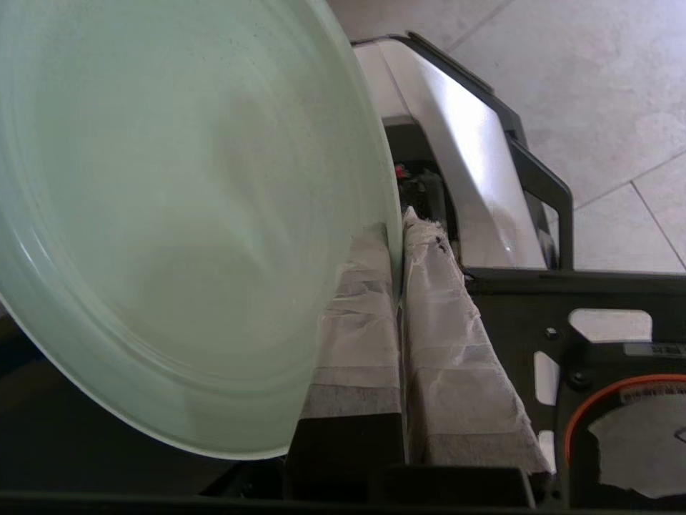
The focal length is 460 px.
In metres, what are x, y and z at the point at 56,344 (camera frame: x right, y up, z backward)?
(-0.123, -0.037, -0.200)

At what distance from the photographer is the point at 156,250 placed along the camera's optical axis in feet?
0.677

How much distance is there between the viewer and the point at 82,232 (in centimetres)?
20.4

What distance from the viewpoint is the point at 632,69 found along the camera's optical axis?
2.070 ft

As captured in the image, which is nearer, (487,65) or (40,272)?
(40,272)

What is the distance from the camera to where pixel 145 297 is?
21.1cm

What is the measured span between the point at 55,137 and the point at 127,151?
28mm

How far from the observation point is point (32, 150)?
18.9 centimetres

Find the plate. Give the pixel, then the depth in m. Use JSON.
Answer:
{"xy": [148, 215], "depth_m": 0.202}

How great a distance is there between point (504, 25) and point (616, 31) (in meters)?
0.153

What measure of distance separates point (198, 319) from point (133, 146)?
0.078 meters

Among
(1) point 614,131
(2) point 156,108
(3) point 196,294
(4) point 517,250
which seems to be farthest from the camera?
(1) point 614,131

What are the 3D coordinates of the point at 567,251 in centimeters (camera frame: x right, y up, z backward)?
(28.6, 0.8, -57.2)

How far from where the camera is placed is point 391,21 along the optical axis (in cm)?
73.5

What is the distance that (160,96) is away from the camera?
0.176m

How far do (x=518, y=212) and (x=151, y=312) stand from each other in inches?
18.30

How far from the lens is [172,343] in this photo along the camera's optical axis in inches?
8.31

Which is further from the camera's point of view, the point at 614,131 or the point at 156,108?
the point at 614,131
